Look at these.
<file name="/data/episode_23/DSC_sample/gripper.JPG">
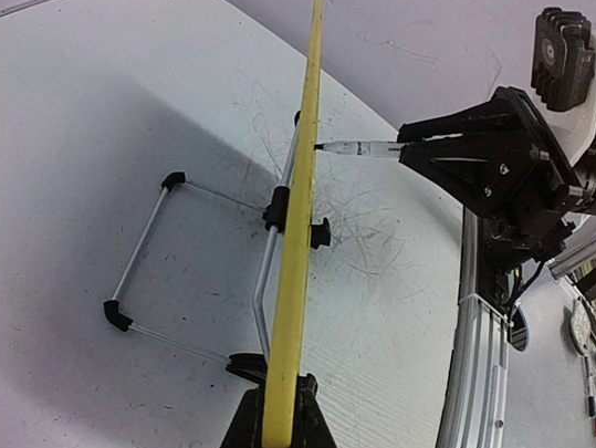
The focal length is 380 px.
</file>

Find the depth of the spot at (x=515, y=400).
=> The camera is 17.4 inches from the spot at (x=515, y=400).
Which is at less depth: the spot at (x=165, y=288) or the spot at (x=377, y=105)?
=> The spot at (x=165, y=288), it seems.
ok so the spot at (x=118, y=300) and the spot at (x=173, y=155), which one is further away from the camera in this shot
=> The spot at (x=173, y=155), by depth.
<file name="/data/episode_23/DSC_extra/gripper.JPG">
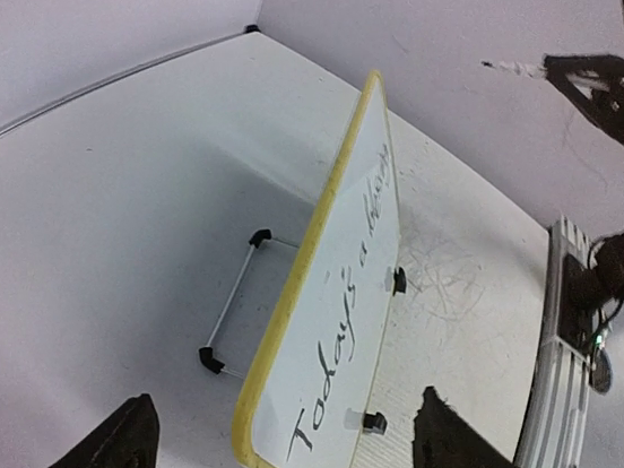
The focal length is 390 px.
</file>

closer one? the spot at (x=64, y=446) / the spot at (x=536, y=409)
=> I'd say the spot at (x=64, y=446).
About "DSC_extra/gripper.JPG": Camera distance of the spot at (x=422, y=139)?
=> 25.8 inches from the camera.
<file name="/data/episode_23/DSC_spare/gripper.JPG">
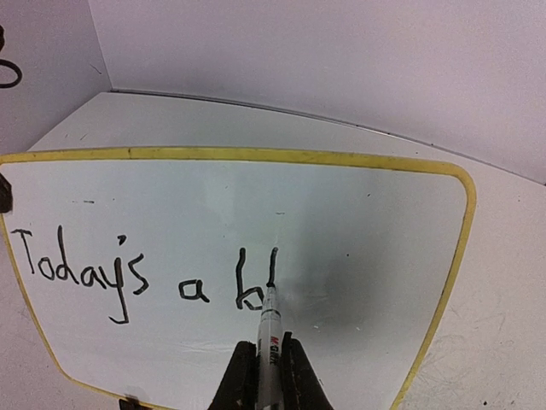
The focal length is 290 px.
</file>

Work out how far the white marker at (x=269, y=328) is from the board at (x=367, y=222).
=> Around 2.6 inches, point to point.
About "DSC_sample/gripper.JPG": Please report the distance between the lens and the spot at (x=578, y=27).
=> Estimated at 5.3 inches.
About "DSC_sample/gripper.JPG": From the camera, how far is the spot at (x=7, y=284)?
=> It's 8.3 inches away.
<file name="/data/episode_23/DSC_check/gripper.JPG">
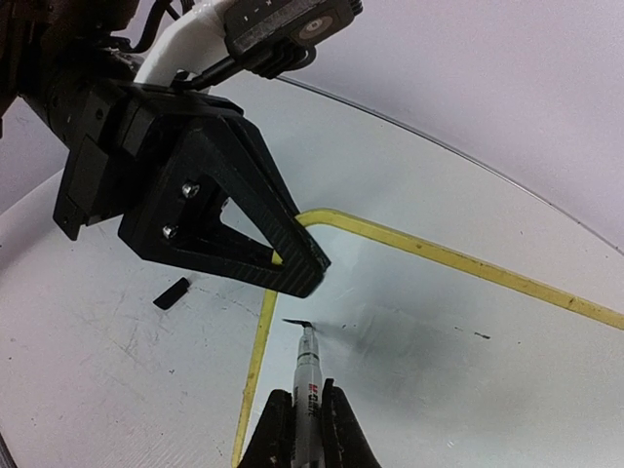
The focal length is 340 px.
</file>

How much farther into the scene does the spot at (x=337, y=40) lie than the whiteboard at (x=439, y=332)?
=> The spot at (x=337, y=40) sits 17.0 inches further back.
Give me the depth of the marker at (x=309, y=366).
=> It's about 4.4 inches away.
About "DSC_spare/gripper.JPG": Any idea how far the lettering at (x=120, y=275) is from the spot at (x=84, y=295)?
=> Around 1.6 inches.
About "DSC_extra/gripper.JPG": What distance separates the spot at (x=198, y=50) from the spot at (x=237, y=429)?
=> roughly 25.5 inches
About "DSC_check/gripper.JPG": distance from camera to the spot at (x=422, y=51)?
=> Maybe 18.6 inches.
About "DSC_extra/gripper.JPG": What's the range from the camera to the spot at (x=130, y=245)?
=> It's about 13.6 inches away.
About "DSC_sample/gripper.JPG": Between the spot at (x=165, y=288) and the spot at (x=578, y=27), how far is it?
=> My estimate is 12.8 inches.
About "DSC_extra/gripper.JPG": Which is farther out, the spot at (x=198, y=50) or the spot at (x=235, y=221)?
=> The spot at (x=198, y=50) is deeper.
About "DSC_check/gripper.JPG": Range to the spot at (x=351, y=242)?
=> The spot at (x=351, y=242) sits about 5.3 inches away.
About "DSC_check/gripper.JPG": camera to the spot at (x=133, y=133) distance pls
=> About 3.9 inches.
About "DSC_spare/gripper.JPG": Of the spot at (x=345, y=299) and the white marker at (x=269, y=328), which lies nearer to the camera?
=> Should be the white marker at (x=269, y=328).
